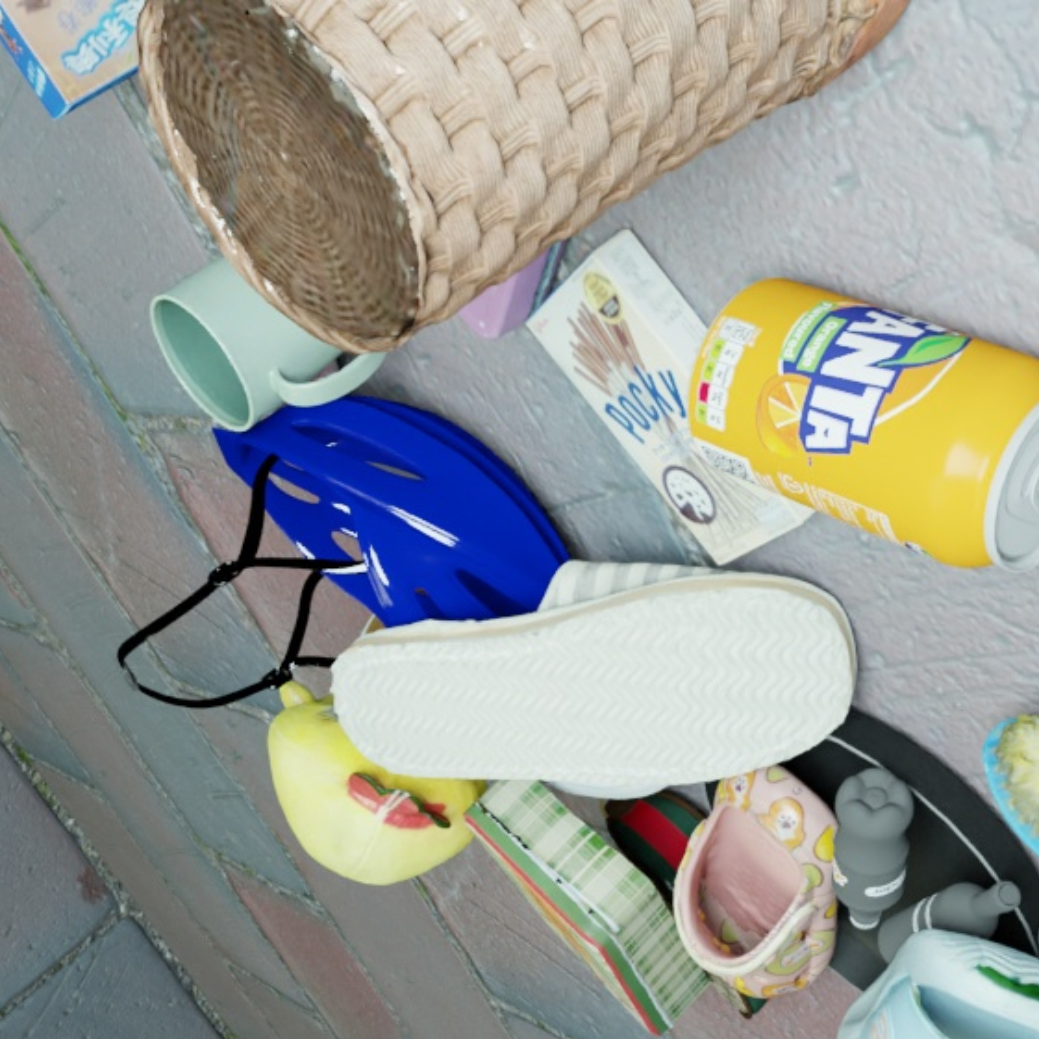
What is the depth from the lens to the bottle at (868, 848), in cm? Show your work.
Opposite edges: (872, 767), (872, 929)
True size parallel to the image plane ≈ 7.9 cm
Apparent size = 929 − 767 = 162 px
Focal length ≈ 1700 px
Depth = focal length × true size / apparent size = 1700 × 7.9 / 162 = 82.9 cm
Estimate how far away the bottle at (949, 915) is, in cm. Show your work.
Opposite edges: (876, 935), (1021, 896)
True size parallel to the image plane ≈ 7.1 cm
Apparent size = √((1021 − 876)² + (935 − 896)²) = 150 px
Depth = focal length × true size / apparent size = 1700 × 7.1 / 150 = 80.5 cm
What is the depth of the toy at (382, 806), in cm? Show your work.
Opposite edges: (267, 729), (471, 841)
True size parallel to the image plane ≈ 13.6 cm
Apparent size = √((471 − 267)² + (841 − 729)²) = 233 px
Depth = focal length × true size / apparent size = 1700 × 13.6 / 233 = 99.2 cm
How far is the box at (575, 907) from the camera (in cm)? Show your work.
Opposite edges: (493, 782), (690, 1004)
True size parallel to the image plane ≈ 17.1 cm
Apparent size = √((690 − 493)² + (1004 − 782)²) = 297 px
Depth = focal length × true size / apparent size = 1700 × 17.1 / 297 = 97.9 cm
